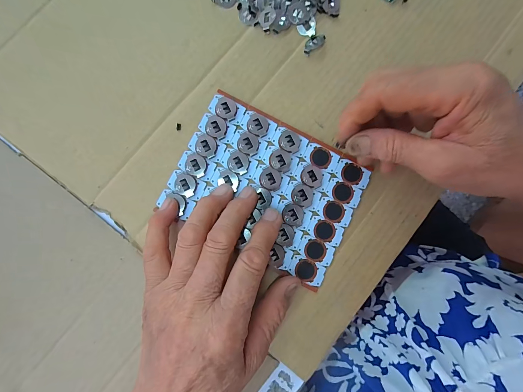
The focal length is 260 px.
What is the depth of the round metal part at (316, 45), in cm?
23.1
